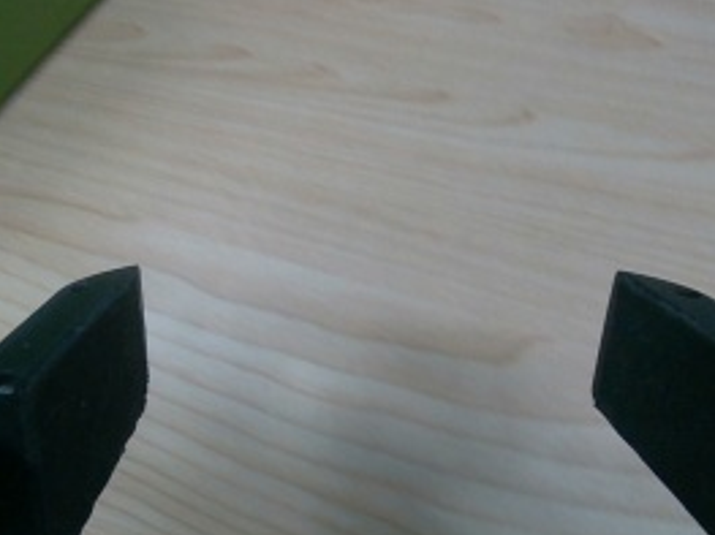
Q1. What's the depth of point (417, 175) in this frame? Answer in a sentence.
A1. The distance from the camera to point (417, 175) is 21.4 cm.

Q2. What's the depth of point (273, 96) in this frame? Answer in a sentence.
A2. The distance from the camera to point (273, 96) is 23.4 cm.

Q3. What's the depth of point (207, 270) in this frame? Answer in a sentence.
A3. The distance from the camera to point (207, 270) is 18.6 cm.

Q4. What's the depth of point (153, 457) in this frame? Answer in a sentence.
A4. The distance from the camera to point (153, 457) is 15.3 cm.

